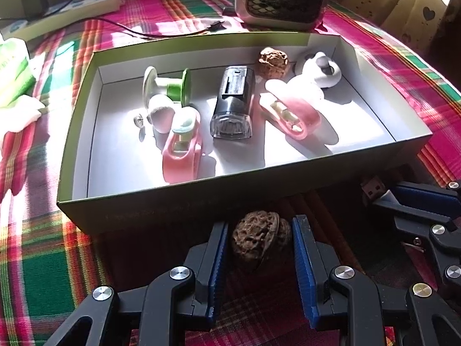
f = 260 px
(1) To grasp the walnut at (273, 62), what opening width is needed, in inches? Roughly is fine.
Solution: ~1 inch.
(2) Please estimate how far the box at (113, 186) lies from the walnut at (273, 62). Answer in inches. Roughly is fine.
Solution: ~6 inches.
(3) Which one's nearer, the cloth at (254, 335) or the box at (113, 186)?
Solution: The cloth.
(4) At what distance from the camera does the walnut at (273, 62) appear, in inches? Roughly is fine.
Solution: ~8 inches.
